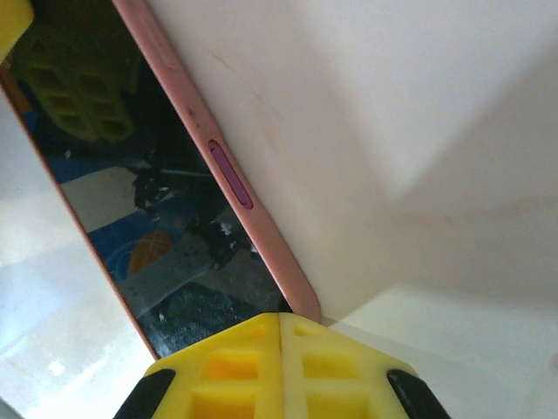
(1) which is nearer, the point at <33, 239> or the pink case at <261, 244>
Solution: pink case at <261, 244>
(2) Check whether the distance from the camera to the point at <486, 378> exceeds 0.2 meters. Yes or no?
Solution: no
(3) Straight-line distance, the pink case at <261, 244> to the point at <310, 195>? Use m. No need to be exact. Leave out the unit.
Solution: 0.02
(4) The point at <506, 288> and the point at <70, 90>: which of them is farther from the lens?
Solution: point at <70, 90>
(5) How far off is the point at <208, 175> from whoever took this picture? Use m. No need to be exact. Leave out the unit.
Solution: 0.09
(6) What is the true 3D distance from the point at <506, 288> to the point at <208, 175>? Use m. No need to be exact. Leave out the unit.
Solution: 0.08
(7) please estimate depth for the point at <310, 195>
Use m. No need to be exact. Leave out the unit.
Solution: 0.09
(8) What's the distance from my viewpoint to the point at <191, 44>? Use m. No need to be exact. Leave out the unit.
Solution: 0.09
